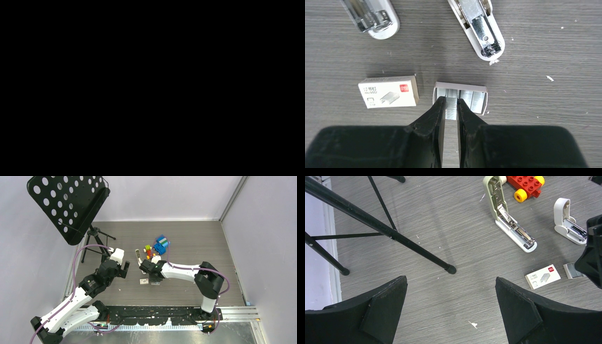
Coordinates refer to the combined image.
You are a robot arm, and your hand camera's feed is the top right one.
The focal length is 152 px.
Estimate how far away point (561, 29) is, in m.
0.14
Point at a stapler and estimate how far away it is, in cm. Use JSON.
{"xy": [383, 26], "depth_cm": 13.1}
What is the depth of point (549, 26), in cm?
13.8
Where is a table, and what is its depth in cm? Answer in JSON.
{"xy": [550, 42], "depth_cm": 14.4}
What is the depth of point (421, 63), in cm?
15.7
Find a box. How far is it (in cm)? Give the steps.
Pixel: (388, 91)
Opposite edges: (387, 77), (389, 107)
Size in pixels = √((389 − 387)² + (107 − 77)²) = 30 px
Real size ≈ 3.2 cm
Distance = focal length × real size / size in pixels = 152 × 3.2 / 30 = 16.2 cm
